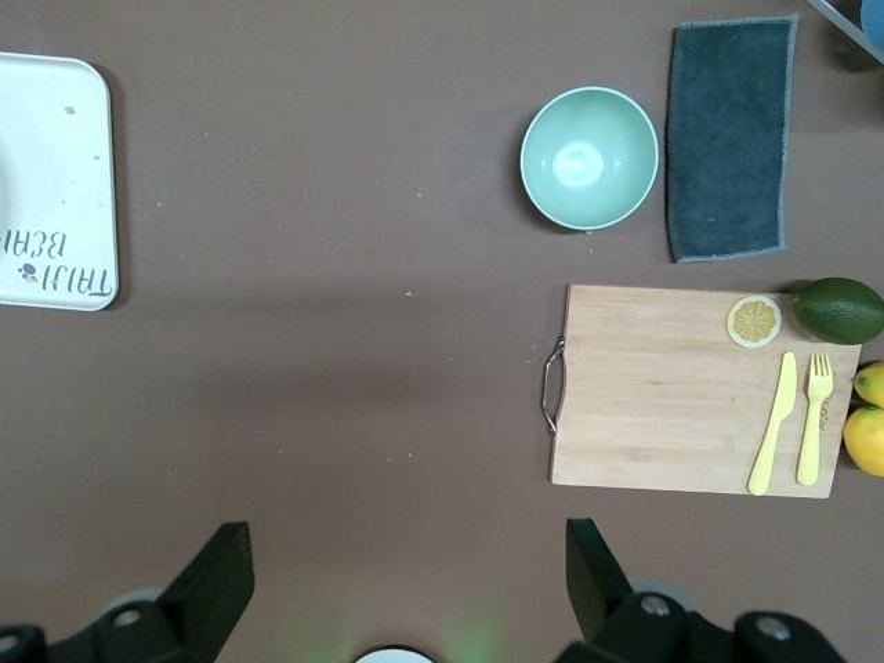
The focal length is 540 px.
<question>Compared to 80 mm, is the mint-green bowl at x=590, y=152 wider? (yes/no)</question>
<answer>yes</answer>
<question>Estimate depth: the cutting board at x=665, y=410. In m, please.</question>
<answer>Maybe 0.611 m.</answer>
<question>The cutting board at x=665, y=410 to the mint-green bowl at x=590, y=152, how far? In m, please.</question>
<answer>They're about 0.300 m apart.</answer>
